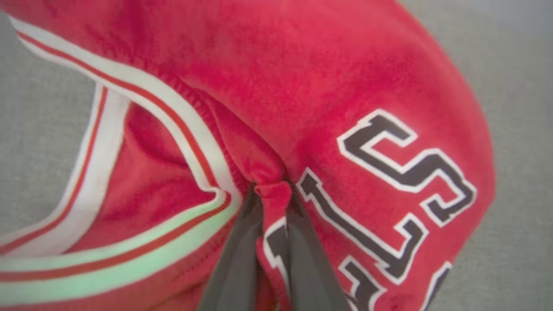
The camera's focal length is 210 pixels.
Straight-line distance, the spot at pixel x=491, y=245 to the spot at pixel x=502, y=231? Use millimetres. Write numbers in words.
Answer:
fifteen millimetres
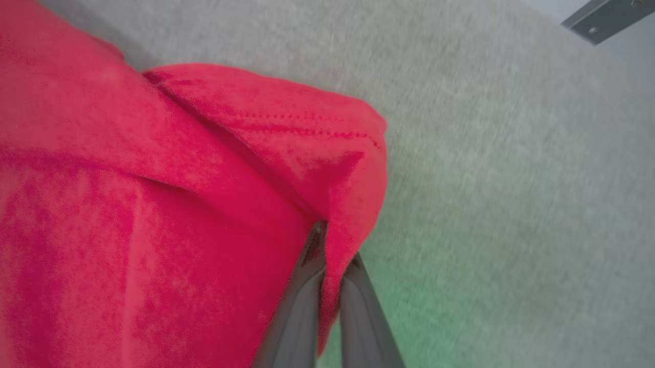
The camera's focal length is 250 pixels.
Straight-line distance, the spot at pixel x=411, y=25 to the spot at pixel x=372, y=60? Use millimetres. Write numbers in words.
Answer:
thirty-one millimetres
